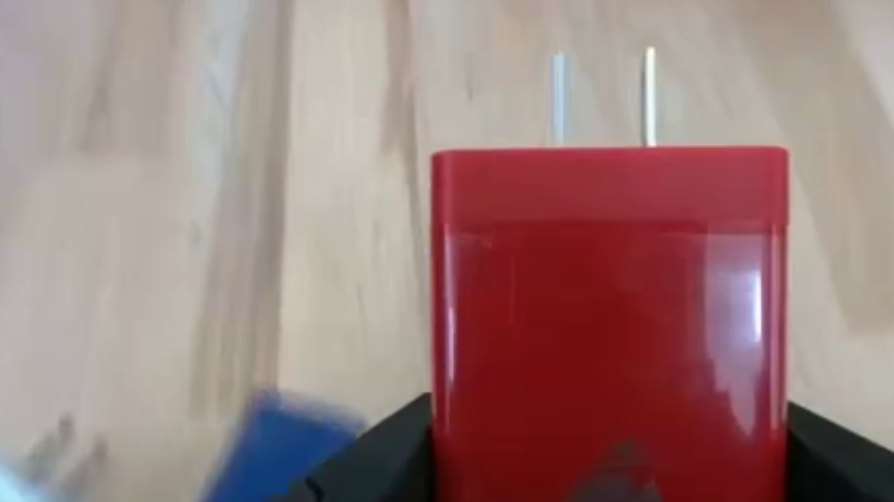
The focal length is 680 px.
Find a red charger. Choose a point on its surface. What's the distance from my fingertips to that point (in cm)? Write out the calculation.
Where the fingertips would meet: at (593, 416), depth ≈ 10.9 cm
Red charger: at (610, 365), depth ≈ 8.2 cm
Ahead = object depth - fingertip depth = 8.2 - 10.9 = -2.7 cm
Right of the fingertips ≈ -0.1 cm
Down from the fingertips ≈ -1.1 cm
Distance = √(ahead² + right² + down²) = √((-2.7)² + (-0.1)² + (-1.1)²) = 2.9 cm
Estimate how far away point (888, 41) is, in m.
0.287
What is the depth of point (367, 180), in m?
0.245
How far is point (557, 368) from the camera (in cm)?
8.2
